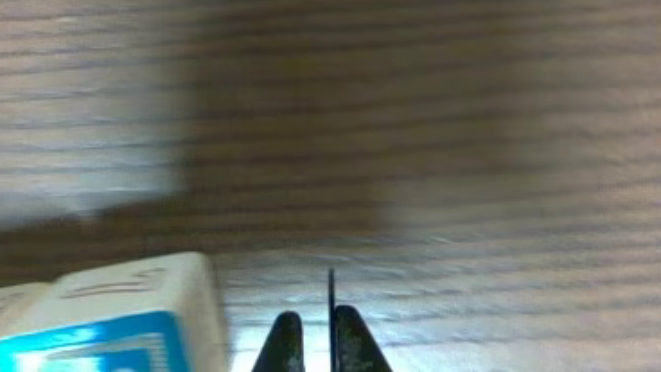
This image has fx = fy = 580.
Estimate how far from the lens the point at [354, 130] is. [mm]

114 mm

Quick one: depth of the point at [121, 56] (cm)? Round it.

11 cm

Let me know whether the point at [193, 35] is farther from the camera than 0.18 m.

No

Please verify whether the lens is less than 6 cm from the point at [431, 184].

No

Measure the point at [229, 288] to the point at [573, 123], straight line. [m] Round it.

0.08 m

